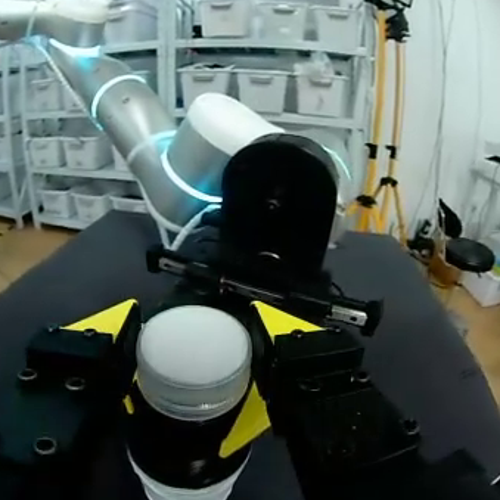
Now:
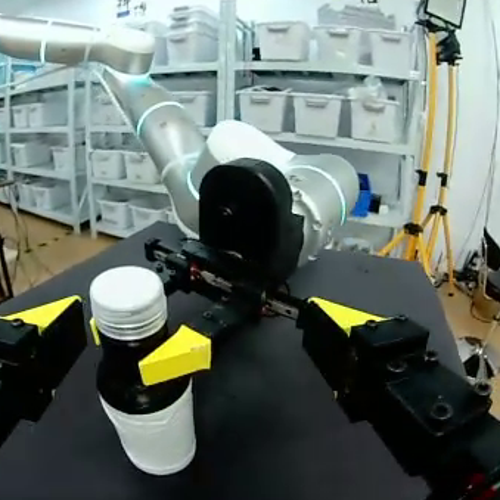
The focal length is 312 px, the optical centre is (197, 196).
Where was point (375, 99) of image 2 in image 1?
[322, 74]
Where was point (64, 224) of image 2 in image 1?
[6, 218]
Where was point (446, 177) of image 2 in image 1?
[394, 150]
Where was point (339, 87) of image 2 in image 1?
[283, 63]
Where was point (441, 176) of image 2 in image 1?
[390, 148]
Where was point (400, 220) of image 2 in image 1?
[351, 192]
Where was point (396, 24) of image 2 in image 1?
[340, 2]
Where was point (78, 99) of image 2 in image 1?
[13, 86]
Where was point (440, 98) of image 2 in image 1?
[388, 73]
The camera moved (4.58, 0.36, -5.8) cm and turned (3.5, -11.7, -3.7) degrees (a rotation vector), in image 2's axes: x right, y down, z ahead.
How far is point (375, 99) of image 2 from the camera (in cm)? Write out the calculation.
Match in image 1: (322, 74)
Lens distortion: too large to triangulate
Depth ~ 133.0 cm
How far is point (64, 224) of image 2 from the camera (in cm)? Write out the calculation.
Match in image 1: (6, 218)
Lens distortion: too large to triangulate
Depth ~ 266.8 cm
